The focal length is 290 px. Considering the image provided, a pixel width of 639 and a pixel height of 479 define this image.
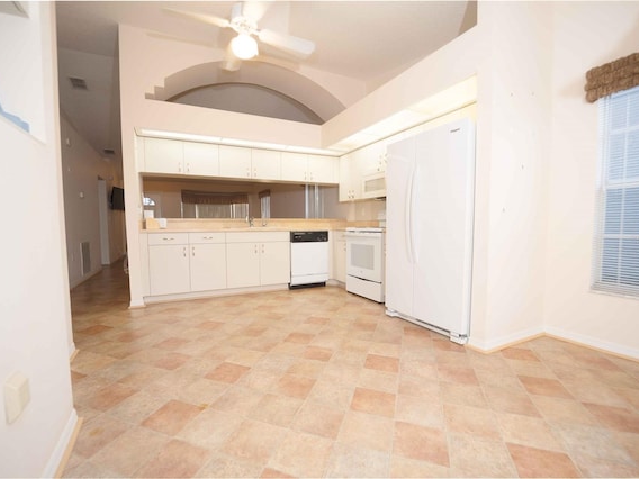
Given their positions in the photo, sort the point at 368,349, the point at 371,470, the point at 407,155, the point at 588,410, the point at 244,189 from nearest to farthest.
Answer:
the point at 371,470 → the point at 588,410 → the point at 368,349 → the point at 407,155 → the point at 244,189

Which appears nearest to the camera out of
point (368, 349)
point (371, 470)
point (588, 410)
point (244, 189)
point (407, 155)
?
point (371, 470)

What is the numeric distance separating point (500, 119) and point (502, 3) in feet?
2.83

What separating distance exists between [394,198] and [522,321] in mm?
1550

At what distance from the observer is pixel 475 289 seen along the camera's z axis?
232cm

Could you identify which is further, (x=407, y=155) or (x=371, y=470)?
(x=407, y=155)

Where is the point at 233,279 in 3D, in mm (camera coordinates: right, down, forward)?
(-1189, 546, 3880)

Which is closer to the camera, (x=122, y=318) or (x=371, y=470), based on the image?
(x=371, y=470)

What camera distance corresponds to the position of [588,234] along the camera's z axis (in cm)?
237

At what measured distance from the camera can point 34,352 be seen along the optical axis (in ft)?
3.24

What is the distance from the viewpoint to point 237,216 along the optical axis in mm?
4629

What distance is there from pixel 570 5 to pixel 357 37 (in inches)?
78.1

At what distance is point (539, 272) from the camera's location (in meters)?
2.56

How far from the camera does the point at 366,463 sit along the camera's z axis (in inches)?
46.0

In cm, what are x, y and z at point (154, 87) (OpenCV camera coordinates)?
(-199, -183, 337)

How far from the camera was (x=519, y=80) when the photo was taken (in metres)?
2.31

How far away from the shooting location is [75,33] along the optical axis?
10.3 ft

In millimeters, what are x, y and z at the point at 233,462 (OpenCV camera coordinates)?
(-355, 914, 1159)

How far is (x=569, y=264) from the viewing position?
2477 mm

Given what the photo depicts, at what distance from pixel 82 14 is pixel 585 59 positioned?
15.3ft

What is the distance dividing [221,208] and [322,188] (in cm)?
183

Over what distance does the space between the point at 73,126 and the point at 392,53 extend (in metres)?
5.80

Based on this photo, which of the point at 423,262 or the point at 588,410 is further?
the point at 423,262
